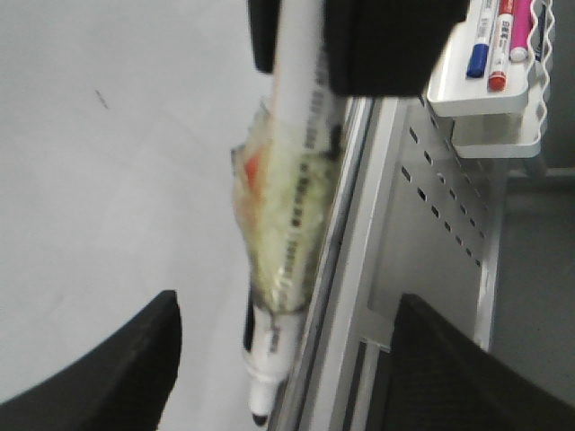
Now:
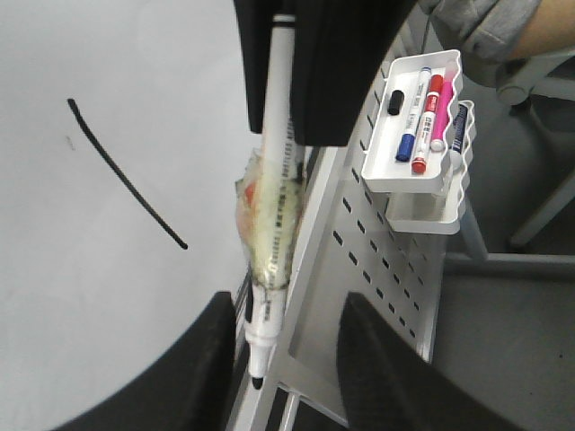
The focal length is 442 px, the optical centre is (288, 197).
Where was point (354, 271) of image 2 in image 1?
[423, 207]
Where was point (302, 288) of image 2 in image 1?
[376, 236]
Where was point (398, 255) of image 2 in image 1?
[464, 183]
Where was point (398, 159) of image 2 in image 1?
[470, 75]
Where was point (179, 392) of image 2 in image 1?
on the gripper
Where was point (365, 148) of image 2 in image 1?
hidden
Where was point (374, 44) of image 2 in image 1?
moved
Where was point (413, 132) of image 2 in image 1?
[487, 41]
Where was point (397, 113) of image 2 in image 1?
[465, 19]
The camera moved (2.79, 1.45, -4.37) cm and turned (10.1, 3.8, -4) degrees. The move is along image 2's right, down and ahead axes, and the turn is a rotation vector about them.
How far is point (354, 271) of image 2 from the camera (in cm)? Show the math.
Match in image 1: (423, 207)
Lens distortion: small
Corrected for the turn = (423, 207) rotated by (-10.1, -3.8, 4) degrees = (390, 294)
Disparity in x = 390 − 354 = 36 px
Pixels from centre = 390 − 288 = 102 px
Depth = (focal length × move right − pixels from centre × move ahead) ÷ disparity = (442 × 2.79 − 102 × (-4.37)) ÷ 36 = (1233.18 − (-445.74)) ÷ 36 = 1678.92 ÷ 36 = 46.6 cm
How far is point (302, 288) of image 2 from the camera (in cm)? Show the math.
Match in image 1: (376, 236)
Lens distortion: small
Corrected for the turn = (376, 236) rotated by (-10.1, -3.8, 4) degrees = (342, 321)
Disparity in x = 342 − 302 = 40 px
Pixels from centre = 342 − 288 = 54 px
Depth = (focal length × move right − pixels from centre × move ahead) ÷ disparity = (442 × 2.79 − 54 × (-4.37)) ÷ 40 = (1233.18 − (-235.98)) ÷ 40 = 1469.16 ÷ 40 = 36.7 cm
